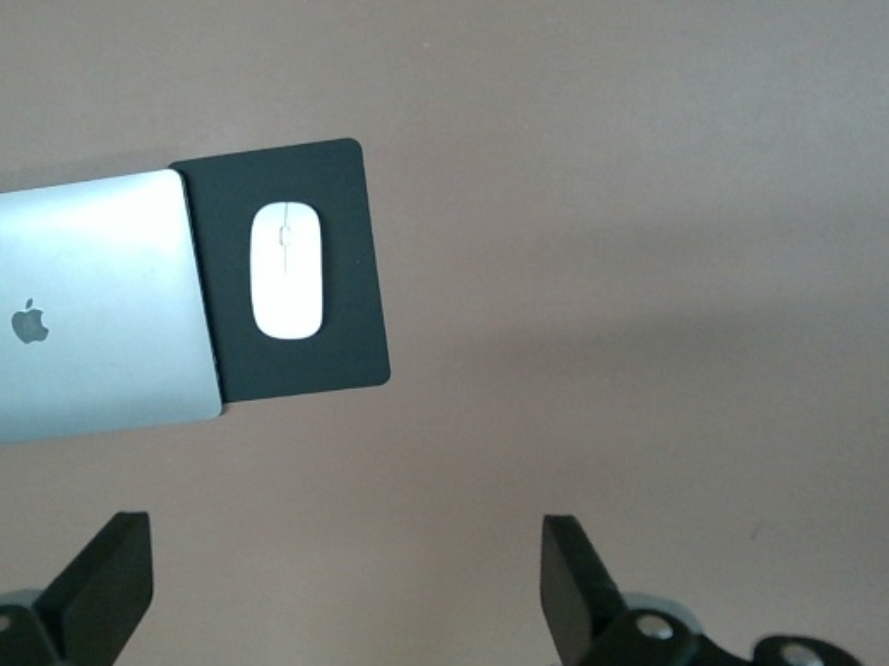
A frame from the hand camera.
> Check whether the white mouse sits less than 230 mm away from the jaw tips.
No
